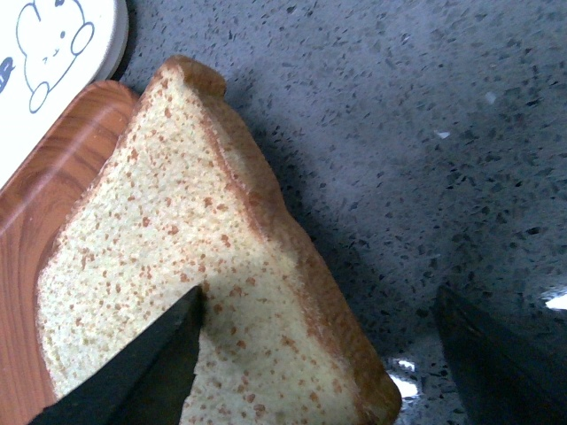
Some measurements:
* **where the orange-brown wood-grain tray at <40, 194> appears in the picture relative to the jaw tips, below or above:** Above.
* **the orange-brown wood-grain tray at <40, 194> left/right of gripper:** Left.
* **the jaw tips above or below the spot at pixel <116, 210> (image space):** Below.
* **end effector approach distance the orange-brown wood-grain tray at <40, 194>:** 10 cm.
